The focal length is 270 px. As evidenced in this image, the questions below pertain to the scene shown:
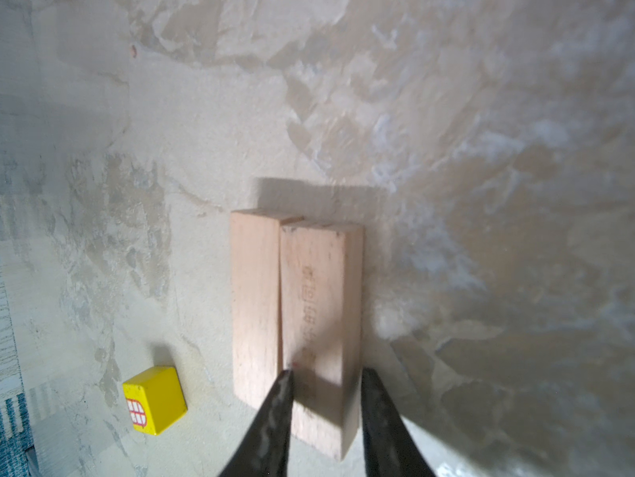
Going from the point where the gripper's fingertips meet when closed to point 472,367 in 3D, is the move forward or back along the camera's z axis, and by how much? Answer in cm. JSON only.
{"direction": "back", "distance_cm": 1.7}

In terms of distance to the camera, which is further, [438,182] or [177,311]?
[177,311]

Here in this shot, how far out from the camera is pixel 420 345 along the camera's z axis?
0.280ft

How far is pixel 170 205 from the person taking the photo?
149mm

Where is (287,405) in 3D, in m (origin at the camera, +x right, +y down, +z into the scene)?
(-0.009, 0.045, 0.079)

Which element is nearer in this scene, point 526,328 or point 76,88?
point 526,328

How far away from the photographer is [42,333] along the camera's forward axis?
1.086ft

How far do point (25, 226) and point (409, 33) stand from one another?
1.352ft

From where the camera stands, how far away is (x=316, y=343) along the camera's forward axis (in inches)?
3.49

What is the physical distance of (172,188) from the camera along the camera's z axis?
0.146 metres

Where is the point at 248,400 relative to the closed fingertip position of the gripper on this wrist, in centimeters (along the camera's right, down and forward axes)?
(-3.1, 1.4, 1.9)

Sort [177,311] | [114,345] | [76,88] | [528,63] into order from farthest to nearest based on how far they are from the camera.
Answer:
[114,345] > [76,88] > [177,311] > [528,63]

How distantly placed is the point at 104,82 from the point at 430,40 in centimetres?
19.1

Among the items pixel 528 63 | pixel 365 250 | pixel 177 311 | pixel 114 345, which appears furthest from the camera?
pixel 114 345

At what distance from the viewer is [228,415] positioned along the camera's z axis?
149 mm

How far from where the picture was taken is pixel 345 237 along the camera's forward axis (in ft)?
0.259

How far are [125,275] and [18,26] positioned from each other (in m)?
0.223

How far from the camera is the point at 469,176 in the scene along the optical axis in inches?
2.79

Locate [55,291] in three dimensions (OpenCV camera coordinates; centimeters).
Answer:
(-26.1, 5.0, 28.1)

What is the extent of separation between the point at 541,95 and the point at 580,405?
7.2 centimetres

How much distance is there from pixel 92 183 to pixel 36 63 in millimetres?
115

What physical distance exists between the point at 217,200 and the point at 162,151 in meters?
0.047

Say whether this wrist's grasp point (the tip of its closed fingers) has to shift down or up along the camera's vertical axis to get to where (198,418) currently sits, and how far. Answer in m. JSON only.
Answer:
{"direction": "down", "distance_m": 0.052}

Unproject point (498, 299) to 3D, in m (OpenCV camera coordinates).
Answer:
(0.050, 0.015, 0.071)

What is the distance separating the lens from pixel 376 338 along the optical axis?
94 mm

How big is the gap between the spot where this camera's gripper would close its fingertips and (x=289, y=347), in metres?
0.019

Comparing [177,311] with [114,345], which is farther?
[114,345]
